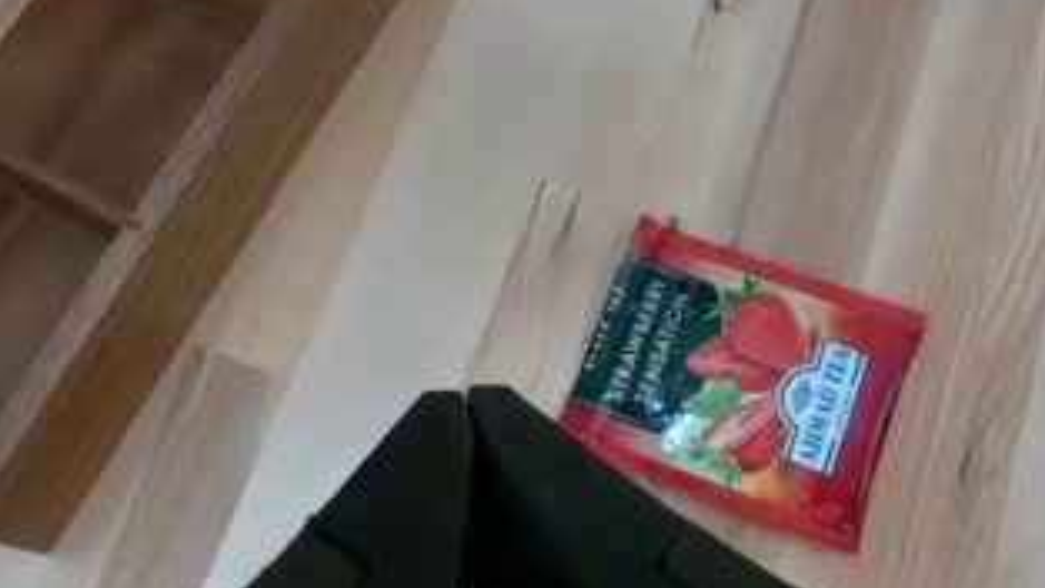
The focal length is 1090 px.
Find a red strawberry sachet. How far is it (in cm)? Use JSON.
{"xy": [749, 359], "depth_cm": 27.3}
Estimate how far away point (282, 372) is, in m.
0.295
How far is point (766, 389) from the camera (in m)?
0.270
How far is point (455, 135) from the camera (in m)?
0.313
